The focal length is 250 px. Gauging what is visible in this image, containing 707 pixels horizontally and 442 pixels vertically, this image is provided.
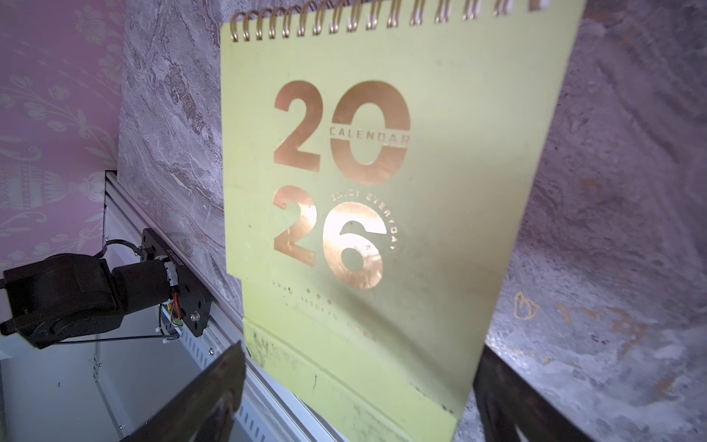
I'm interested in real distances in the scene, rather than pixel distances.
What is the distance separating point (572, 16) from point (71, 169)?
2.392ft

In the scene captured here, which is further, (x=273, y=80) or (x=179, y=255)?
(x=179, y=255)

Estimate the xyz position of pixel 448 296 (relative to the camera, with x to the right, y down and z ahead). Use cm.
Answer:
(3.4, 2.7, 9.0)

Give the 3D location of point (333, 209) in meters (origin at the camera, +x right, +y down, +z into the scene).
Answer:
(-0.009, -0.003, 0.111)

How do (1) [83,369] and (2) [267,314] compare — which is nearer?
(2) [267,314]

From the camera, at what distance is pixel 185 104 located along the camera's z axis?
33.7cm

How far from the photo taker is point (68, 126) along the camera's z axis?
44.9 centimetres

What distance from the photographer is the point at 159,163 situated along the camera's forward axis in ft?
1.27

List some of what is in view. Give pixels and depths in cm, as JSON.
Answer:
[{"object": "calendars", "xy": [382, 172], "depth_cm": 9.7}]

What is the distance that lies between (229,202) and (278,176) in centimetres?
4.5

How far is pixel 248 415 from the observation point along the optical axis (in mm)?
310

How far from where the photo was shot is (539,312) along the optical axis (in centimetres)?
15.1

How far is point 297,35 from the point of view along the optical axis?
107 mm

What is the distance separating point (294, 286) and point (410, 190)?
79 millimetres

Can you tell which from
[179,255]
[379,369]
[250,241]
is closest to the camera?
[379,369]

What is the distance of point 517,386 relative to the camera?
0.07m

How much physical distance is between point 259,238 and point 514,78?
13.1 cm

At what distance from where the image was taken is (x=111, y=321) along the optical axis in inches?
11.86
